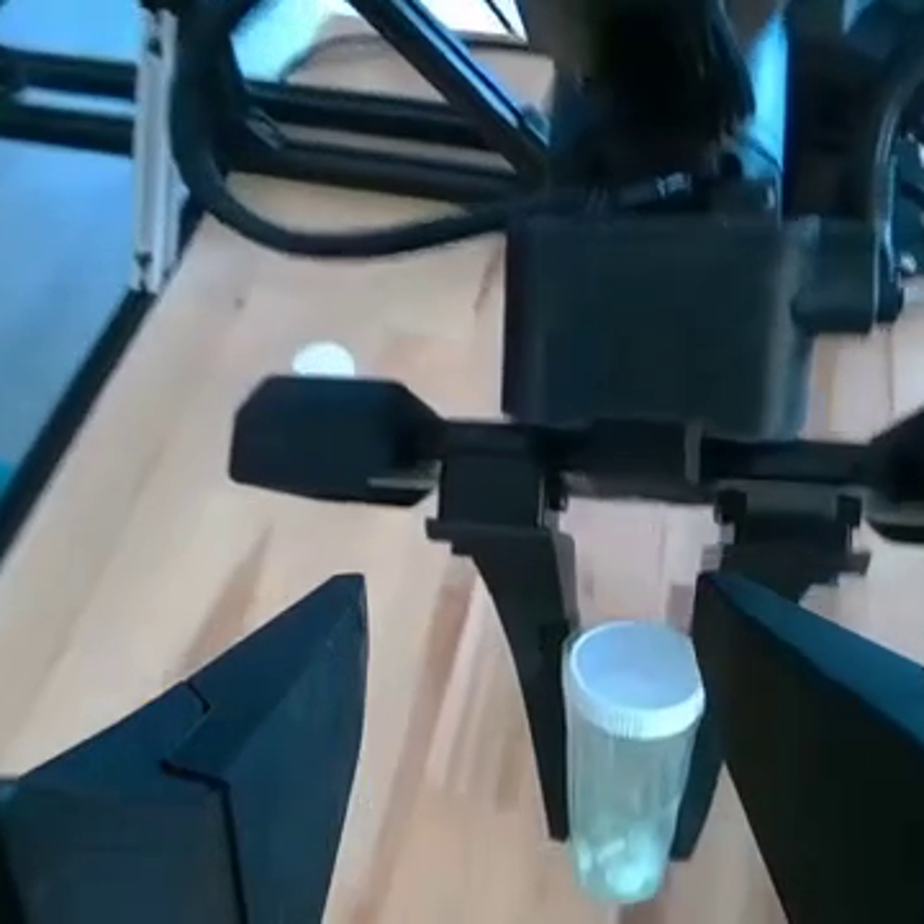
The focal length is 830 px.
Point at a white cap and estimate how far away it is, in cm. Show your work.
Location: (635, 691)
Edges: (635, 622), (635, 737)
Apparent size = 737 - 622 = 115 px
Physical size: about 2.2 cm
Depth = focal length * physical size / apparent size = 830 * 2.2 / 115 = 15.9 cm
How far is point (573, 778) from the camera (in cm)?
17.2
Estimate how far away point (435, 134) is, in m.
0.524
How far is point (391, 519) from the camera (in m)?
0.404
